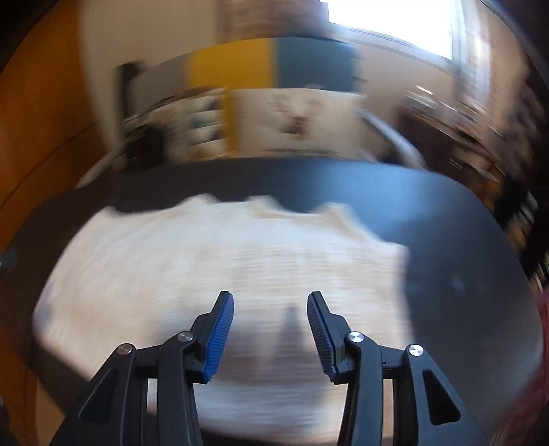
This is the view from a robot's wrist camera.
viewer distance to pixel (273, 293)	15.1 centimeters
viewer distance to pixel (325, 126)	67.6 centimeters
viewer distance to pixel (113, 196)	35.7 centimeters
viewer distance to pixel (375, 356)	5.9 centimeters
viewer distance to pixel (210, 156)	77.2 centimeters
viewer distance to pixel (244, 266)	17.2 centimeters
